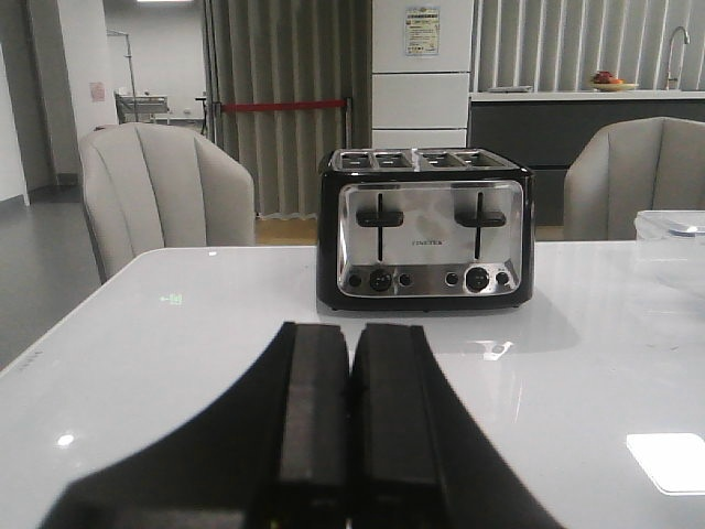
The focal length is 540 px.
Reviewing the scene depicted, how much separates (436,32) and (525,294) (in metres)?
2.948

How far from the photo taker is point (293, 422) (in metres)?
0.084

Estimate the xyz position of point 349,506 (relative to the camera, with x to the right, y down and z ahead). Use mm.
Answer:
(0, 35, 72)

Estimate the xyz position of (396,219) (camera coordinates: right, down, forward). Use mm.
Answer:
(48, -23, 611)

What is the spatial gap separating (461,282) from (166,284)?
1.340 feet

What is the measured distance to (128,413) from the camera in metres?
0.466

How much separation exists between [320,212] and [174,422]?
280mm

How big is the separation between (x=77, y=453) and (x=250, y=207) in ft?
4.264

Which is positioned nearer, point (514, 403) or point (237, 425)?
point (237, 425)

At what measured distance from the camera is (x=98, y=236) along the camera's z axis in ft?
4.513

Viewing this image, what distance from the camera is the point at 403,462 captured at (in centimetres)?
7.5

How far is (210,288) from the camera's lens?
0.745 meters

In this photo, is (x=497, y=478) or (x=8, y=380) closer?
(x=497, y=478)

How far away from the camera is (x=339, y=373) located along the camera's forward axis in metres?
0.100

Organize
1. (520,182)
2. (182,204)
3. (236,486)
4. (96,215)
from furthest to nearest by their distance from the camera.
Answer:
(182,204) > (96,215) > (520,182) > (236,486)

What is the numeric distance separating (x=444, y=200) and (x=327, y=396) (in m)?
0.542

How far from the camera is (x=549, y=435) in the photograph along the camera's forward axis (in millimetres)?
430

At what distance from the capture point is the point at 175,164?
5.267 ft

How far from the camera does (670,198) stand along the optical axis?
5.327ft

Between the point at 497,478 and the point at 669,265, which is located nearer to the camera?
the point at 497,478

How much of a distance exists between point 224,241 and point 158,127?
15.51 inches

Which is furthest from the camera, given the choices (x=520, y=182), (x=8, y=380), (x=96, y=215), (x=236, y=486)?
(x=96, y=215)

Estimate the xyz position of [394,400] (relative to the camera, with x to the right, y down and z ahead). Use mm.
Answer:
(7, 26, 89)
